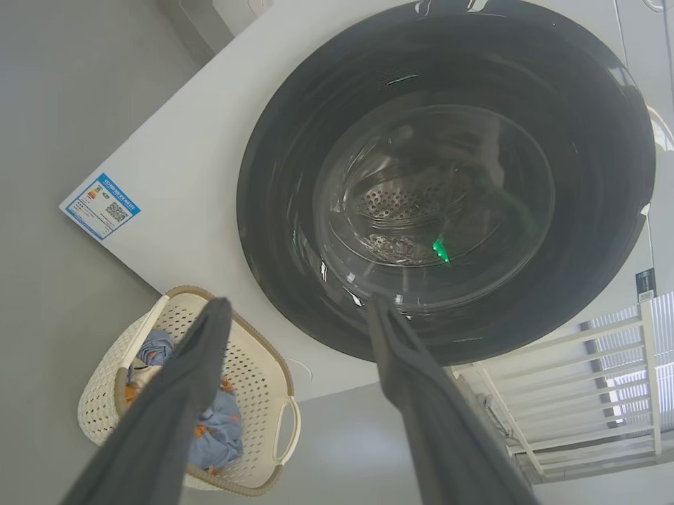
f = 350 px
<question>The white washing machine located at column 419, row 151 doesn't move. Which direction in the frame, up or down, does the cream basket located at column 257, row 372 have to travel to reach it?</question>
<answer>up</answer>
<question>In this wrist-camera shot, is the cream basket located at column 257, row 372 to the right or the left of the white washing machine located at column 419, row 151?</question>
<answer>left</answer>
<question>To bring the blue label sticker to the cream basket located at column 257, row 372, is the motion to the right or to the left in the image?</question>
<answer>right</answer>
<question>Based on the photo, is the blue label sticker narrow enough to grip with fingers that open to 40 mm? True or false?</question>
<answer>false</answer>
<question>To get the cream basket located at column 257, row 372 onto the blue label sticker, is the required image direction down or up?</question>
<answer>up</answer>
